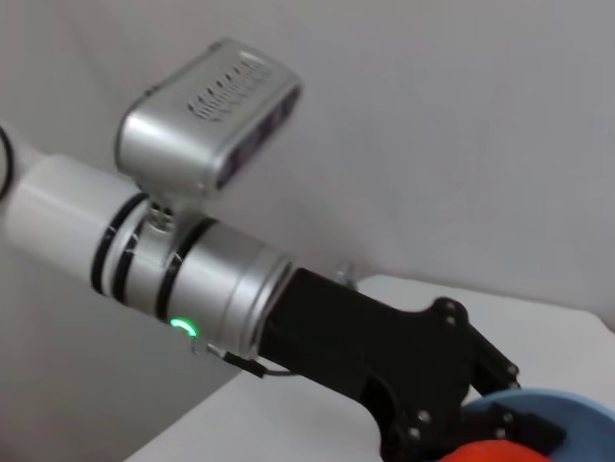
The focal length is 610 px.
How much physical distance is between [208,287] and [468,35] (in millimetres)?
316

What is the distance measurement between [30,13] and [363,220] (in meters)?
0.605

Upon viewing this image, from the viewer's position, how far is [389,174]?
26.81 inches

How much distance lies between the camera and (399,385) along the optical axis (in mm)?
277

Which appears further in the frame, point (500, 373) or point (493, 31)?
point (493, 31)

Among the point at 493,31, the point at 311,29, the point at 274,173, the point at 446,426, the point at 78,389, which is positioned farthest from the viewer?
the point at 78,389

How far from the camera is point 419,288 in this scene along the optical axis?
0.759 m

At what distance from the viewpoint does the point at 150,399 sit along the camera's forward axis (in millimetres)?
1172

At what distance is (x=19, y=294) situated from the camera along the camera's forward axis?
40.06 inches

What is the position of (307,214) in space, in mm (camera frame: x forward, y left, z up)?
(874, 0, 23)

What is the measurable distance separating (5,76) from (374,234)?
24.71 inches

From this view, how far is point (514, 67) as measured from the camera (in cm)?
46.5

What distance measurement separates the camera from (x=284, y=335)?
28.9 cm

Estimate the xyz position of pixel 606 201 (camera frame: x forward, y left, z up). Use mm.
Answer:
(475, -232, 23)

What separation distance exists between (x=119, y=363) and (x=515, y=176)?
83.7 centimetres

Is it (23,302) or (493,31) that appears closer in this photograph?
(493,31)

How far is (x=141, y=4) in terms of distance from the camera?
0.858 meters
